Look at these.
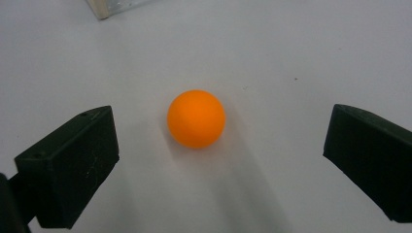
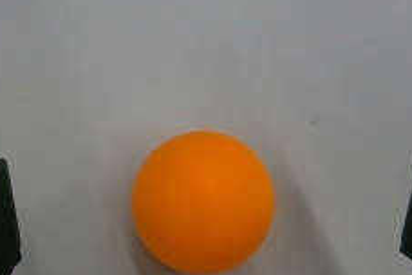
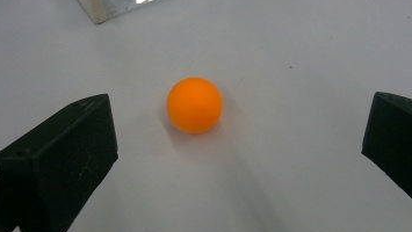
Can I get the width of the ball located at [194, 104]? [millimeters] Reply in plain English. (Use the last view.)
39 mm
